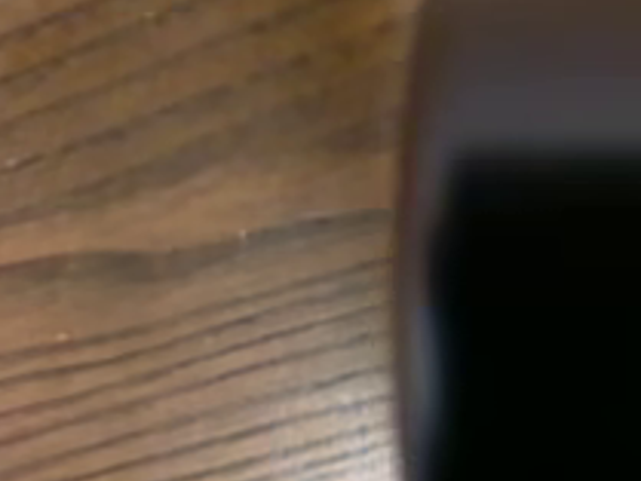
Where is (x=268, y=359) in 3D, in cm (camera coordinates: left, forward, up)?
(0.8, 18.5, -2.1)

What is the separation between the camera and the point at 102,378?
187 mm

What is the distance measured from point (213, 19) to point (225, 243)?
0.04m

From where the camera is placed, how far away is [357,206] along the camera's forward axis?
0.17 m

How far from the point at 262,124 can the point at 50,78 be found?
3.2 centimetres

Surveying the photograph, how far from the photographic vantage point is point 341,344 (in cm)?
18.3

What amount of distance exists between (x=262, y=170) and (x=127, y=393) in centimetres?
4.8

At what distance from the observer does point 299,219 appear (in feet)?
0.57

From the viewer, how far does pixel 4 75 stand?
16.7cm

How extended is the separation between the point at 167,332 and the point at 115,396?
0.01 m

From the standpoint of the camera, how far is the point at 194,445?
19.2cm

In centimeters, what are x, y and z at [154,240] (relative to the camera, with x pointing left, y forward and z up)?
(2.6, 17.7, 0.0)

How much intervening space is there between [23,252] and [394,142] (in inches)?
2.46

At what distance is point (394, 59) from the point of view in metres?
0.16

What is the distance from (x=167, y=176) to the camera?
0.565 feet

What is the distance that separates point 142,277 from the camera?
0.18 metres

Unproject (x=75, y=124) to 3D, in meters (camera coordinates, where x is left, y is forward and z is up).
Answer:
(0.037, 0.169, 0.019)
